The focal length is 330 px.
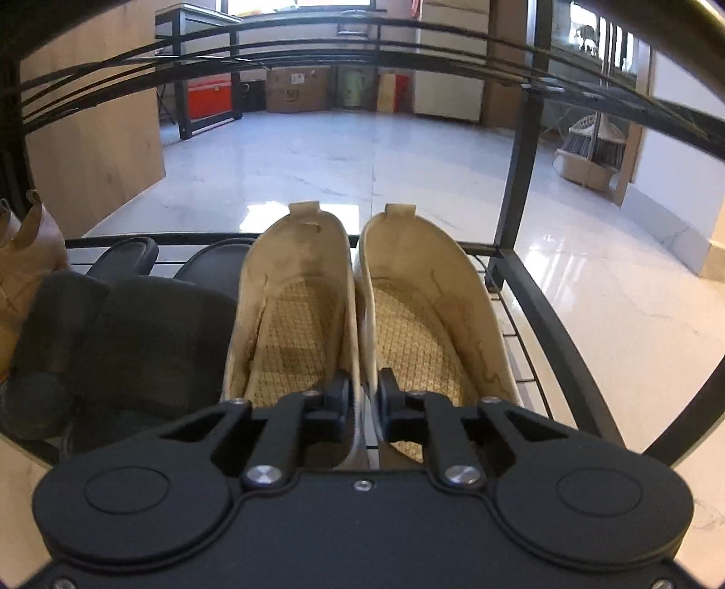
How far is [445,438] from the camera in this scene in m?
0.068

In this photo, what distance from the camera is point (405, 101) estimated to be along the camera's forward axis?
2241mm

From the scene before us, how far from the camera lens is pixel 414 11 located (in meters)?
1.795

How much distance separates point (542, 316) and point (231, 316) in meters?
0.244

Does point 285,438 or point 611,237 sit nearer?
point 285,438

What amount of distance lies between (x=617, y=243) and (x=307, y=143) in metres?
1.020

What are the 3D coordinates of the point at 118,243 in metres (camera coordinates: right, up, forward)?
(-0.304, 0.065, 0.339)

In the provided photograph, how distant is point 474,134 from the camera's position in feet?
5.277

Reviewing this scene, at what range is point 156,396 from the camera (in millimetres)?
149

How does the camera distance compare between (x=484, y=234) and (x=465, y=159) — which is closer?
(x=484, y=234)

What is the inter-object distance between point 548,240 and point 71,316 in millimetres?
672

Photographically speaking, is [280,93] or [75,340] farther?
[280,93]

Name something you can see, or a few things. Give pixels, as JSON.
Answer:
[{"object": "tan leather lace-up shoe", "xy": [26, 258]}, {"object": "black metal wire shoe rack", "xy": [539, 313]}]

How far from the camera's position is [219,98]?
2044mm

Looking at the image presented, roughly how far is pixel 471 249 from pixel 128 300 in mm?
335

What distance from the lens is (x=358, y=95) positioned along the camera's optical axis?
2.264m

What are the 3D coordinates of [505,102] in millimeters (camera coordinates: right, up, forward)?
(964, 1296, 1853)

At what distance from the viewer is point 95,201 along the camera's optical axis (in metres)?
0.527
